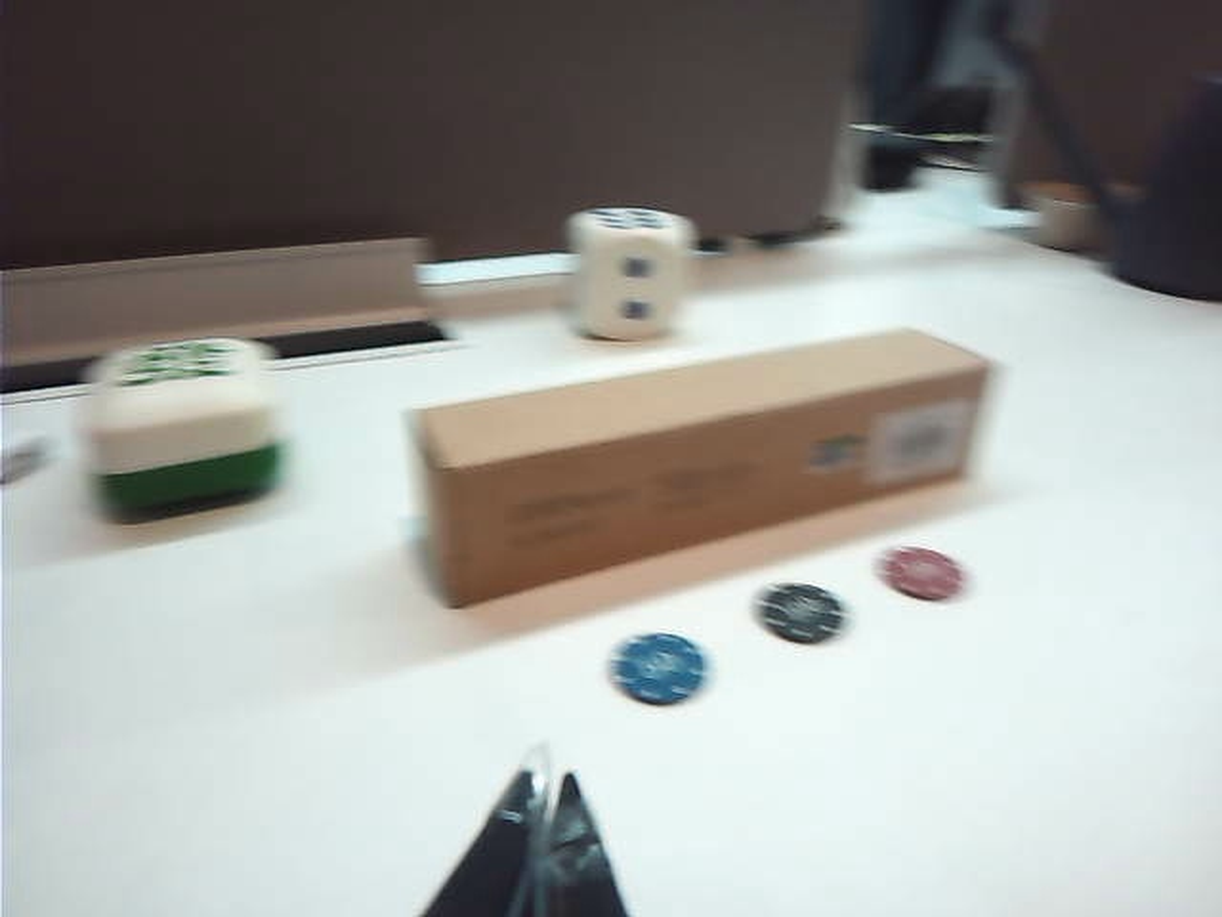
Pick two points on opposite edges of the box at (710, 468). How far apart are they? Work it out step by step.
Actual span ≈ 8.5 cm
Edge pixels: (693, 366), (722, 536)
Apparent span = √((722 − 693)² + (536 − 366)²) = 172 px
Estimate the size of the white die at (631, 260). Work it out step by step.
Actual span ≈ 9.9 cm
Edge pixels: (631, 209), (631, 339)
Apparent span = 339 − 209 = 130 px
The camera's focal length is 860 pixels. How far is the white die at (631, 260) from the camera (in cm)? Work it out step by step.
Depth = focal length × actual span / apparent span = 860 × 9.9 / 130 = 65.5 cm
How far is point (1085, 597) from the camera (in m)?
0.384
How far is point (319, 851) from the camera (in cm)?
26.7
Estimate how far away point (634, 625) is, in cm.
36.1
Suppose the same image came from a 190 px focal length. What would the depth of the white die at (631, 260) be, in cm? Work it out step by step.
Depth = focal length × actual span / apparent span = 190 × 9.9 / 130 = 14.5 cm
